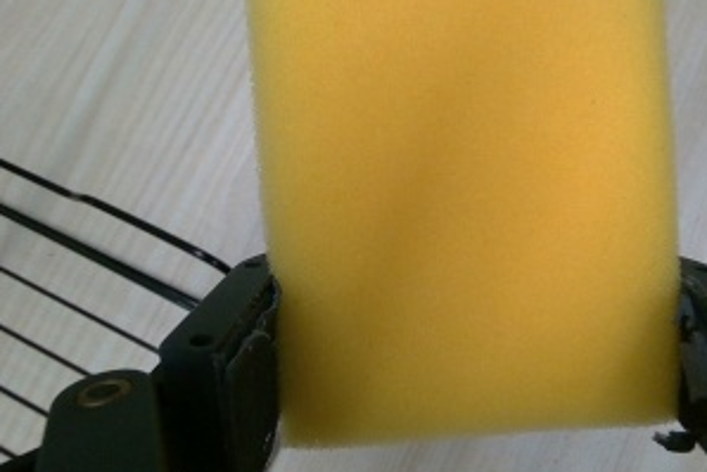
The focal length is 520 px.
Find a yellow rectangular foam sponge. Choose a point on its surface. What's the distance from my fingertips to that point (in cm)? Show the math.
Where the fingertips would meet: pixel (473, 288), depth ≈ 11.2 cm
Yellow rectangular foam sponge: pixel (463, 88), depth ≈ 8.3 cm
Ahead = object depth - fingertip depth = 8.3 - 11.2 = -2.9 cm
Right of the fingertips ≈ -0.4 cm
Down from the fingertips ≈ -3.4 cm
Straight-line distance = √(ahead² + right² + down²) = √((-2.9)² + (-0.4)² + (-3.4)²) = 4.5 cm
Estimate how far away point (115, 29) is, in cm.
24.6
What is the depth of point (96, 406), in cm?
6.3
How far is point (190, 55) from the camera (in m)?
0.240
